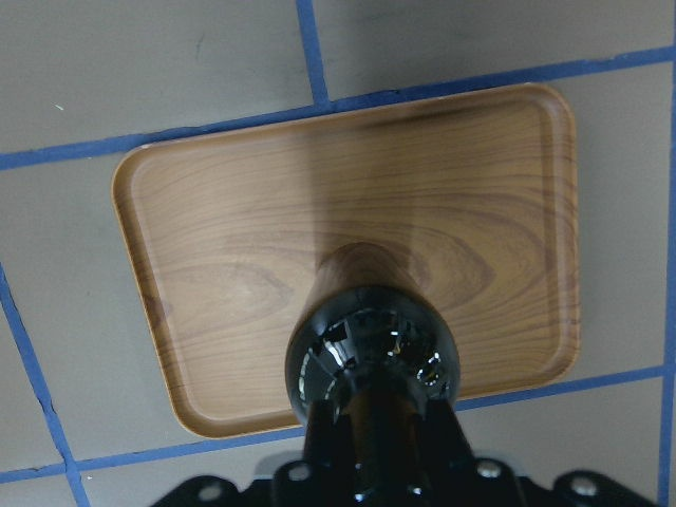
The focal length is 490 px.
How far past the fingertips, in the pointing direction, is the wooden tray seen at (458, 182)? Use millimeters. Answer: 189 mm
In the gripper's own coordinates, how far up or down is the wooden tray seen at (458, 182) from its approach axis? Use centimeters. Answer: up 8.9 cm
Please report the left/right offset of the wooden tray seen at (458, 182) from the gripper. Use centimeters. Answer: right 6.9 cm
